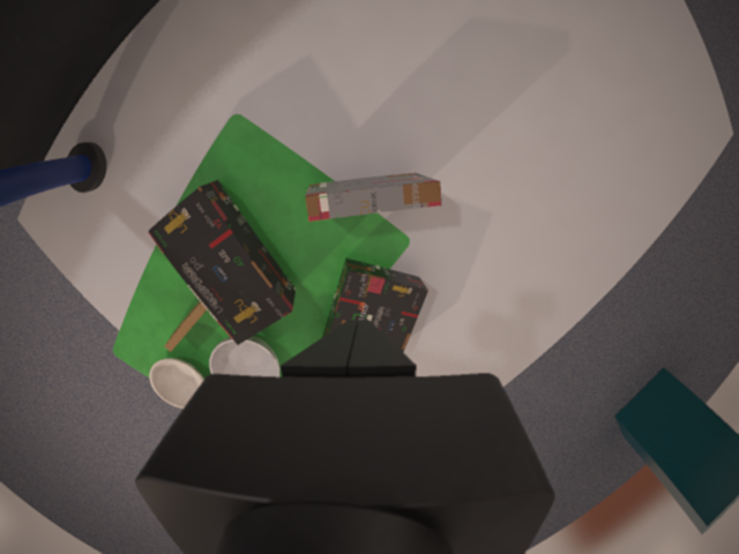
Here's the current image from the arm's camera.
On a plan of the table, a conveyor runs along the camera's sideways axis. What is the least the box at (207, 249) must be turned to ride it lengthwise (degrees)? Approximately 59°.
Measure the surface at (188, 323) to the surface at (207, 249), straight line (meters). Approximately 0.15 metres.
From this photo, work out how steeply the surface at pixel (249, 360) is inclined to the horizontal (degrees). Approximately 0°.
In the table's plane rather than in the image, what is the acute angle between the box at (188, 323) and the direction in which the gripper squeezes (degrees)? Approximately 40°.
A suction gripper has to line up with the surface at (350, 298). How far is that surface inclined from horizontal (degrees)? Approximately 0°.
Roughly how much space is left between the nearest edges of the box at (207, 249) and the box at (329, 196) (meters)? Approximately 0.10 metres.
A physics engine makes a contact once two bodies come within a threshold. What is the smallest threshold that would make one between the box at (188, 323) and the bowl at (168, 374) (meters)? Approximately 0.04 metres.
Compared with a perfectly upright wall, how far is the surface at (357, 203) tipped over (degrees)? Approximately 90°.
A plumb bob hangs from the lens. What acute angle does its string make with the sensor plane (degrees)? Approximately 67°.
